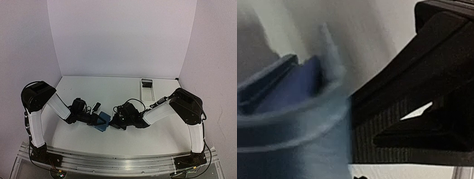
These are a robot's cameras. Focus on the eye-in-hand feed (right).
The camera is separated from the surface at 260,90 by 9.1 cm.
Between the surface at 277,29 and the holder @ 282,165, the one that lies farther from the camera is the surface at 277,29.
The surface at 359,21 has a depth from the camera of 16.3 cm.
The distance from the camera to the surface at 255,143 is 7.2 cm.
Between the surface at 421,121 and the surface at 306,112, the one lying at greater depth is the surface at 421,121.
